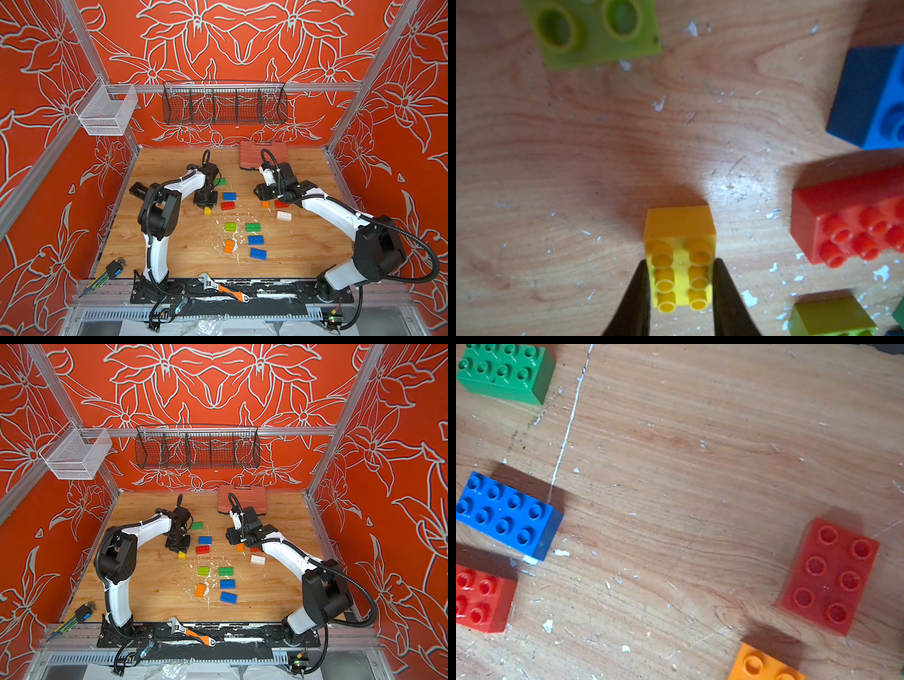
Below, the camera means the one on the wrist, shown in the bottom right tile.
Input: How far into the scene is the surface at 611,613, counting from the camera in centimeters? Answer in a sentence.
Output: That's 22.7 centimetres.
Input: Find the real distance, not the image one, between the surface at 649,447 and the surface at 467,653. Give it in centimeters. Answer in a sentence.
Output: The distance is about 17.2 centimetres.
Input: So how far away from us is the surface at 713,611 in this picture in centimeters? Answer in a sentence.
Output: The surface at 713,611 sits about 22.5 centimetres away.
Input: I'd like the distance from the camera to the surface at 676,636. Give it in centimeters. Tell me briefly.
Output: About 22.2 centimetres from the camera.
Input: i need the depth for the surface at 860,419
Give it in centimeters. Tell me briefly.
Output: Somewhere near 24.8 centimetres.
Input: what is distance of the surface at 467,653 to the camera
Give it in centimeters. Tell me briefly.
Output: 22.4 centimetres from the camera.
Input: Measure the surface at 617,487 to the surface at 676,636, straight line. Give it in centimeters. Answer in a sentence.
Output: It comes to 9.4 centimetres.
